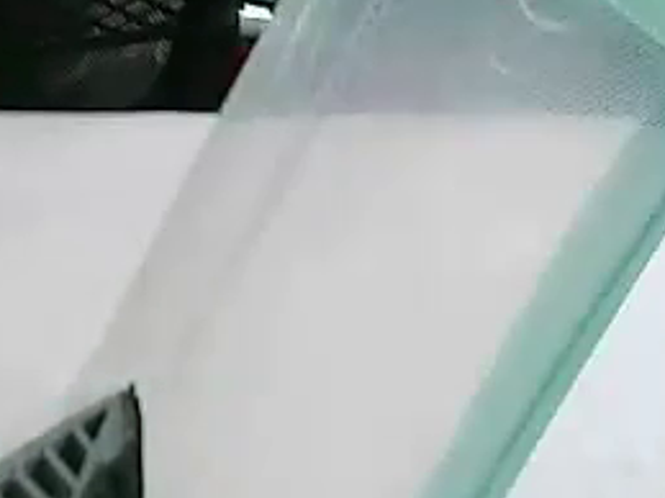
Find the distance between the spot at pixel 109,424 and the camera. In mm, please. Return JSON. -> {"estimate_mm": 116}
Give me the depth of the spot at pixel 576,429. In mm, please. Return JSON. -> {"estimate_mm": 431}
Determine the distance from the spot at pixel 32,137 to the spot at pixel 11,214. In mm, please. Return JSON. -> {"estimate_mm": 56}
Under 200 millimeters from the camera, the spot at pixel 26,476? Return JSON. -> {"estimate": true}
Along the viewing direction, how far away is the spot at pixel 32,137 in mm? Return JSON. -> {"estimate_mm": 486}
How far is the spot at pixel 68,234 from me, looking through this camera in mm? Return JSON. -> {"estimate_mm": 441}
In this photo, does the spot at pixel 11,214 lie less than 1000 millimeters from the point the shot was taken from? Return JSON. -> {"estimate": true}
